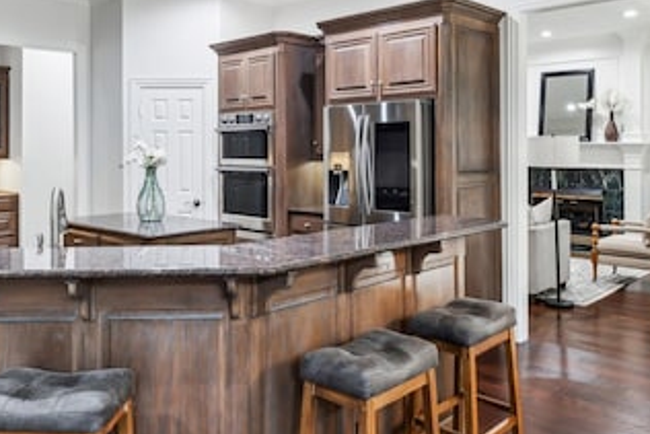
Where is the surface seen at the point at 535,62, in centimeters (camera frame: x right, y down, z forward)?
(294, -218, 858)

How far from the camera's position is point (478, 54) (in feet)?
14.1

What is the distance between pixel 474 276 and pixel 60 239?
2708mm

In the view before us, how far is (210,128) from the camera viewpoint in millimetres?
5815

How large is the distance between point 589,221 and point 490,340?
650 cm

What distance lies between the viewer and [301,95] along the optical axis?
5157mm

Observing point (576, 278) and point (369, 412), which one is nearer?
point (369, 412)

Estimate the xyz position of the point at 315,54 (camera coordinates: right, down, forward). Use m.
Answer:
(-0.08, -1.41, 5.23)

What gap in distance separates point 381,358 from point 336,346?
25 cm

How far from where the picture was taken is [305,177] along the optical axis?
5281 millimetres

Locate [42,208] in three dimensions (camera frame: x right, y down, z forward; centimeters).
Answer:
(-338, -12, 737)

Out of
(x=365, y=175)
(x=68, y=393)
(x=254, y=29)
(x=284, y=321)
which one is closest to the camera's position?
(x=68, y=393)

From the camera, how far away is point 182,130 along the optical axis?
19.0 ft

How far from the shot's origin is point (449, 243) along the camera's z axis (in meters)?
2.97

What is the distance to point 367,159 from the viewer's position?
14.5 ft

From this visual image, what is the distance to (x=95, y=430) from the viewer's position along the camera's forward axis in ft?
5.53

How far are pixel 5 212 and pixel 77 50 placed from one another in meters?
2.13

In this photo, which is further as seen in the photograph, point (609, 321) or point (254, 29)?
point (254, 29)

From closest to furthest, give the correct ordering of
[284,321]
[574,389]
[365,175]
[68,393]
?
[68,393], [284,321], [574,389], [365,175]

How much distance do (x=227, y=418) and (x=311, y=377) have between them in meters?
0.30

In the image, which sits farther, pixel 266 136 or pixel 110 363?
pixel 266 136

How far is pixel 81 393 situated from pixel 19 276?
1.31 feet

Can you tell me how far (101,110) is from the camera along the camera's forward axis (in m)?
6.00
